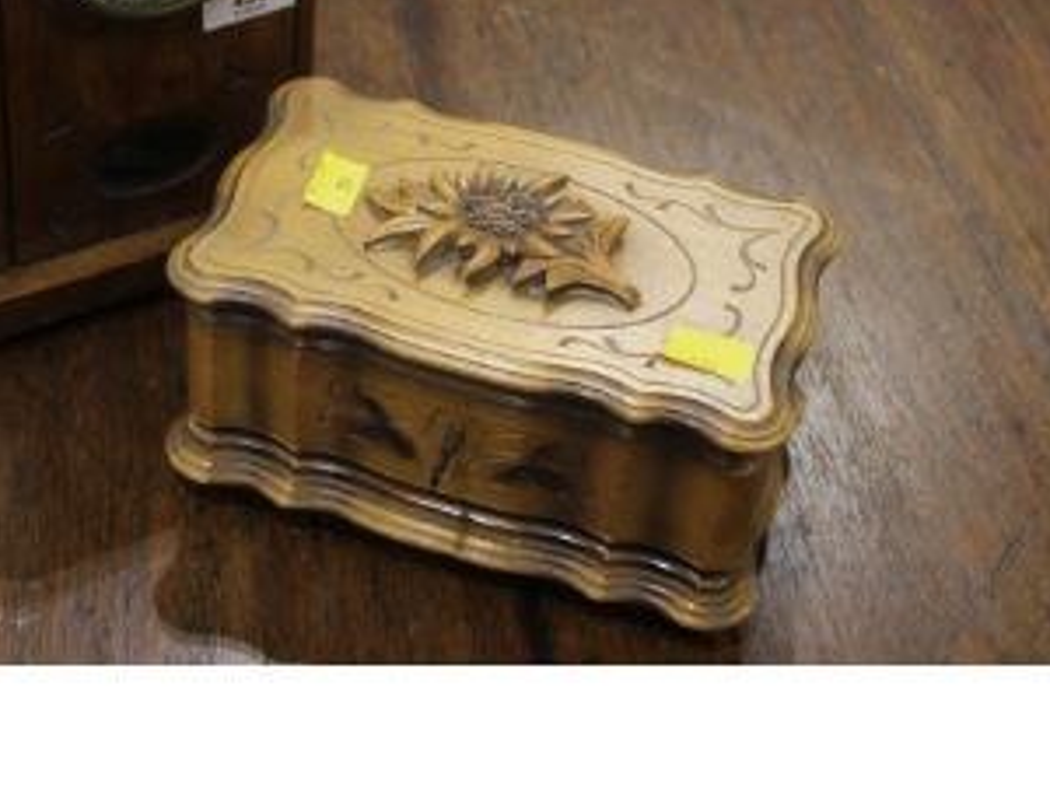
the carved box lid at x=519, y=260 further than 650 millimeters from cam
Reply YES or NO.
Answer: YES
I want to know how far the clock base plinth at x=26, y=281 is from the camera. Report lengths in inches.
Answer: 40.7 inches
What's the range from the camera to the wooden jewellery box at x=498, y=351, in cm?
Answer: 91.5 centimeters
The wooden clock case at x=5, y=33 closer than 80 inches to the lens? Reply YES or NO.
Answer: YES
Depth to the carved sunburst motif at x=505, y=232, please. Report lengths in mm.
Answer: 944 millimeters
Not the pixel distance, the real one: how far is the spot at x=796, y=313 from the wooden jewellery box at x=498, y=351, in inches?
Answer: 3.5 inches
